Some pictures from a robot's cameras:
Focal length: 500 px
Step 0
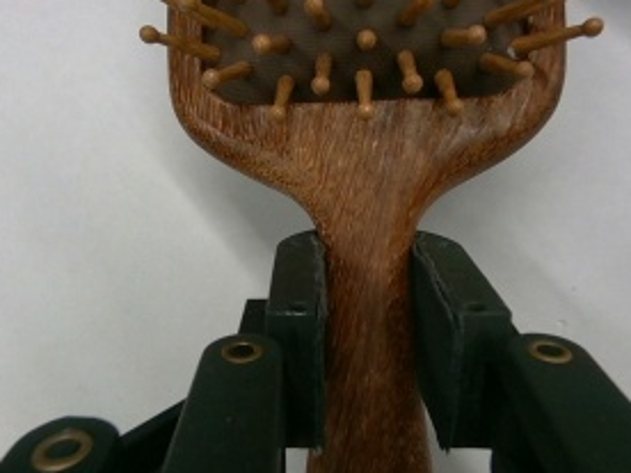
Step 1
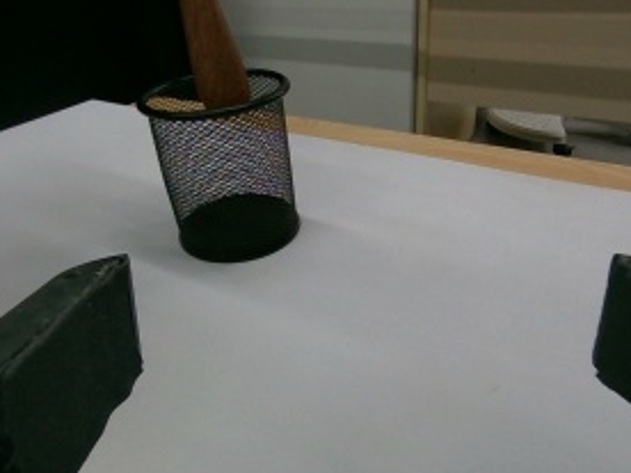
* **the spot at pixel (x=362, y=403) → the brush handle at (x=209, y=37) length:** 21.2 cm
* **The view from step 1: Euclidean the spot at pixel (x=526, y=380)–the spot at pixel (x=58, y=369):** 20.4 cm
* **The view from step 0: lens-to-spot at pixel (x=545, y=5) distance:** 8.2 cm
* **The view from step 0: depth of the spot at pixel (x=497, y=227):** 13.4 cm
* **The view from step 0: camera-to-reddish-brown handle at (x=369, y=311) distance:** 8.4 cm
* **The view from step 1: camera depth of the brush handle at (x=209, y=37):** 28.1 cm
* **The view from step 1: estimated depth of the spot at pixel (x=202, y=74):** 29.0 cm
